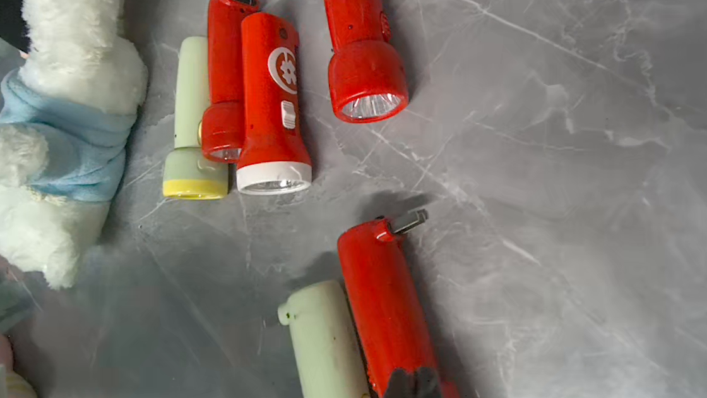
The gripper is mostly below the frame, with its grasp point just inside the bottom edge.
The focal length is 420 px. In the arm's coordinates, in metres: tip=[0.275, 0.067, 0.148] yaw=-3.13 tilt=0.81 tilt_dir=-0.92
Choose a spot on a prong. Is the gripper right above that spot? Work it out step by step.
Prong: pixel (409, 218)
Going straight down, the gripper lands at: (554, 299)
Gap right in the image ≈ -0.074 m
Gap up in the image ≈ 0.037 m
Image right, in the arm's axes = (cos(yaw), sin(yaw)) = (cos(-3.13), sin(-3.13)) = (-1.000, -0.012)
Image up, in the arm's axes = (-sin(yaw), cos(yaw)) = (0.012, -1.000)
Move = gap right · image right + gap up · image up = -0.074 · (-1.000, -0.012) + 0.037 · (0.012, -1.000) = (0.074, -0.036) m
Target = tip + move = (0.275, 0.067) + (0.074, -0.036) = (0.349, 0.031) m
Distance to move = √(0.074² + (-0.036)²) = 0.082 m
Lined up (within 0.02 m)? 0.082 ≥ 0.02, so no
